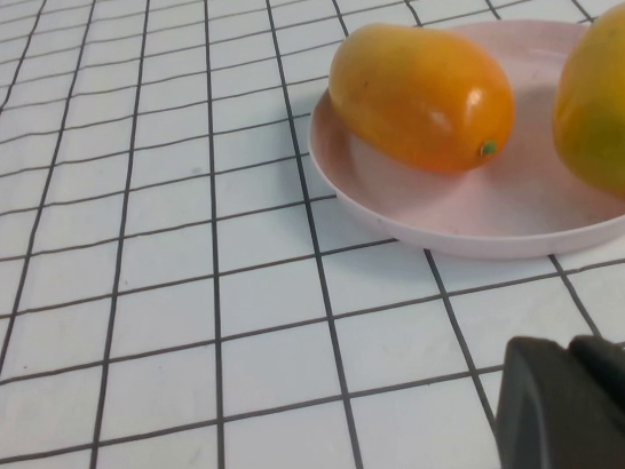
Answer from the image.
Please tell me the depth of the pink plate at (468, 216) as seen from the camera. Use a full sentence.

Measured from the camera, the pink plate at (468, 216) is 31.0 centimetres away.

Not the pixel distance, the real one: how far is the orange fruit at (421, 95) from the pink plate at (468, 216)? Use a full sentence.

The distance from the orange fruit at (421, 95) to the pink plate at (468, 216) is 5.7 centimetres.

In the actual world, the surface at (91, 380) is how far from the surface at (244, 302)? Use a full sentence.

Going straight from the surface at (91, 380) to the surface at (244, 302) covers 6.9 centimetres.

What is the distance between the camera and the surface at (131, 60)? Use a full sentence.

The depth of the surface at (131, 60) is 48.5 centimetres.

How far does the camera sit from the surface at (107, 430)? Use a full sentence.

The surface at (107, 430) appears at a camera distance of 25.8 centimetres.

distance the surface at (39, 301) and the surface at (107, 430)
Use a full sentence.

In the real scene, the surface at (39, 301) and the surface at (107, 430) are separated by 8.7 centimetres, point to point.

